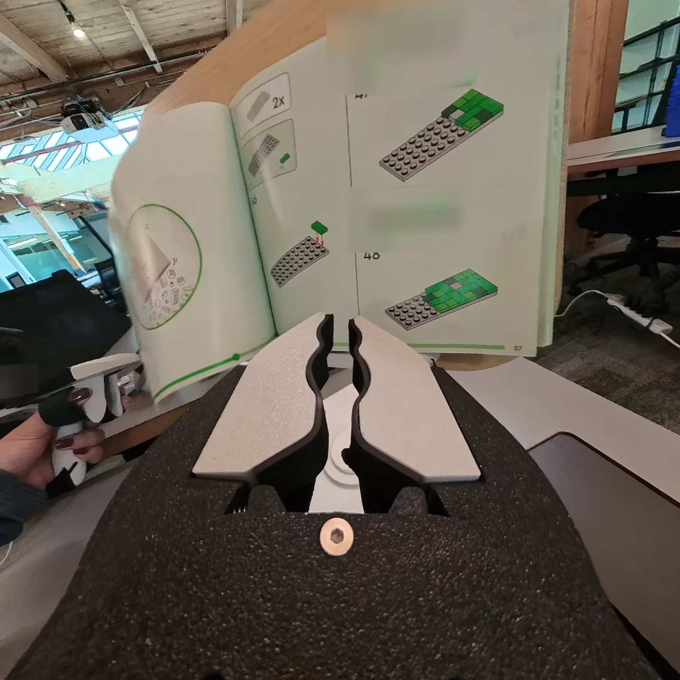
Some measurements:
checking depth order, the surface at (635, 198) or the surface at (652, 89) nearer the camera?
surface at (635, 198)
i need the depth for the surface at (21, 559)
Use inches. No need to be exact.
13
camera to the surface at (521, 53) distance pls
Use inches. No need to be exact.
5
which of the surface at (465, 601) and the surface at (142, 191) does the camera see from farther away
surface at (142, 191)
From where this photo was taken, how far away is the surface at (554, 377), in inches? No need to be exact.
14
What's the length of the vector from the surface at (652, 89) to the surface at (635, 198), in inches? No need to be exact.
151
